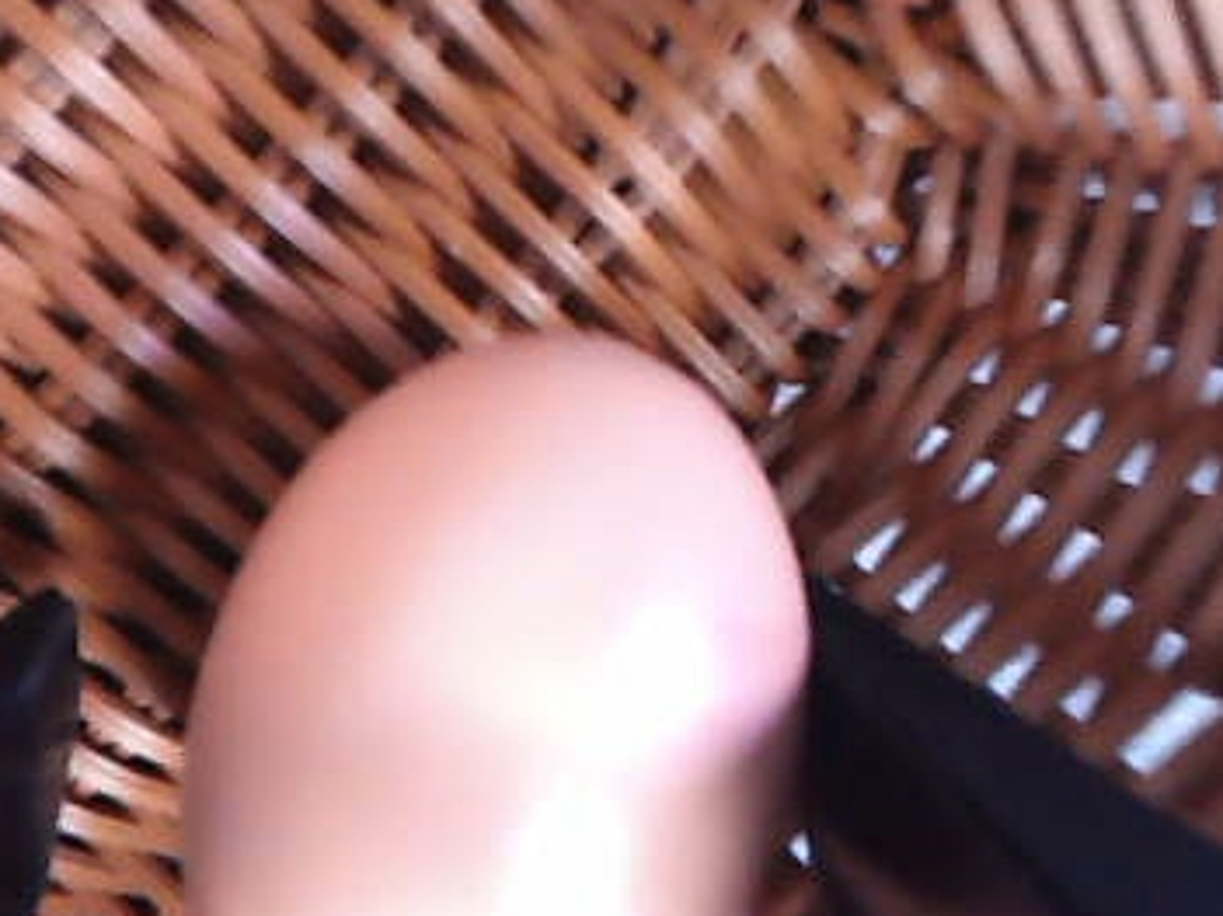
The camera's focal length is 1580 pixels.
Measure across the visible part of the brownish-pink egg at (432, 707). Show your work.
Physical size ≈ 4.1 cm
Edge pixels: (196, 707), (796, 707)
Apparent size = 796 - 196 = 600 px
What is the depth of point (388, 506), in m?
0.107
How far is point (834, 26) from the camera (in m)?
0.136
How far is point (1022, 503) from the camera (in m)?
0.134
